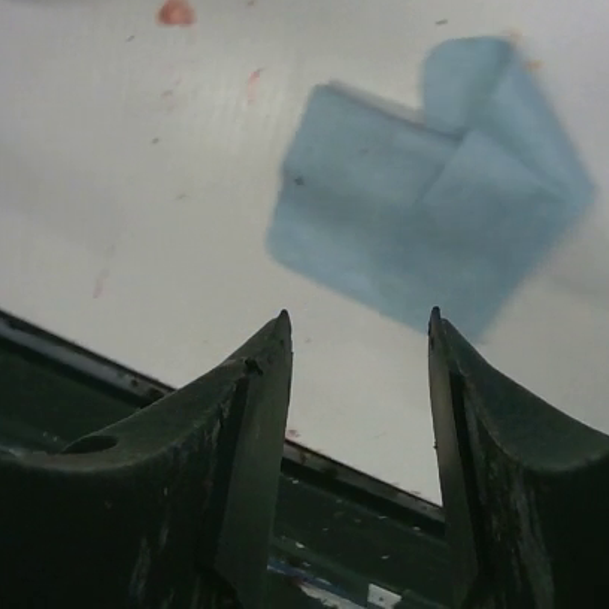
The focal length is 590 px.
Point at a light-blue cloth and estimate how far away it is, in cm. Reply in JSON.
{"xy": [406, 217], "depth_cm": 20.4}
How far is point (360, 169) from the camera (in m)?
0.20
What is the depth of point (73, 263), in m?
0.25
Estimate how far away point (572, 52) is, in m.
0.17
